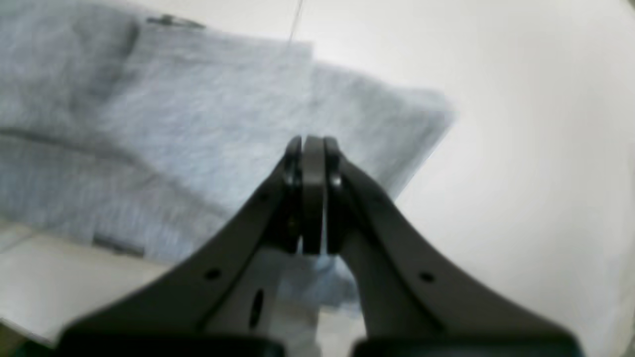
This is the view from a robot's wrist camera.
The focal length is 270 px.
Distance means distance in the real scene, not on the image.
dist the spot at x=55, y=230 to the spot at x=12, y=328	8.9 centimeters
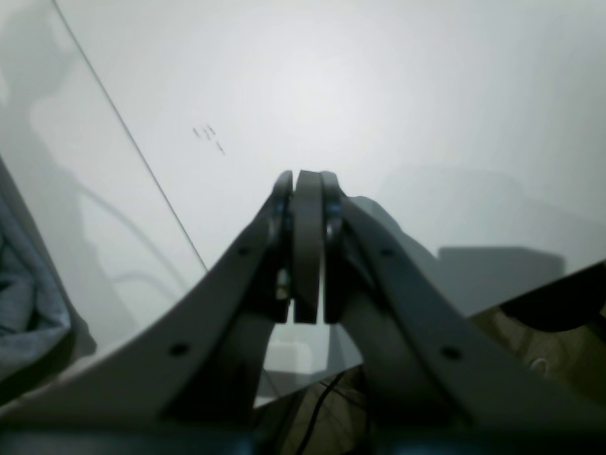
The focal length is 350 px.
dist the spot at x=600, y=103 to the spot at x=132, y=37	20.8 centimeters
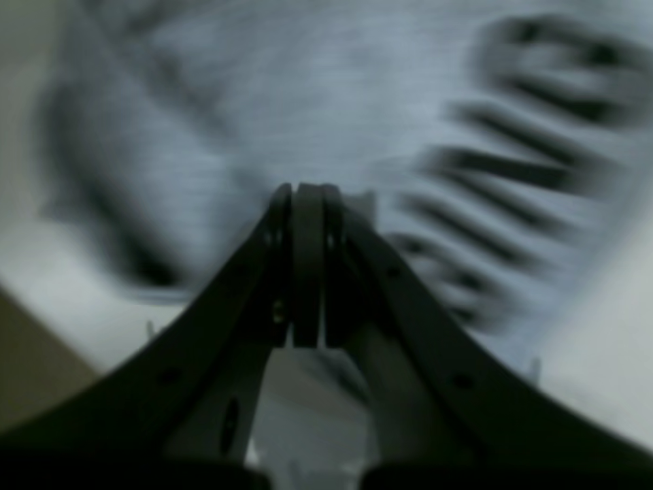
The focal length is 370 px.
dist the spot at x=132, y=120 to the spot at x=79, y=119	3.6 centimeters
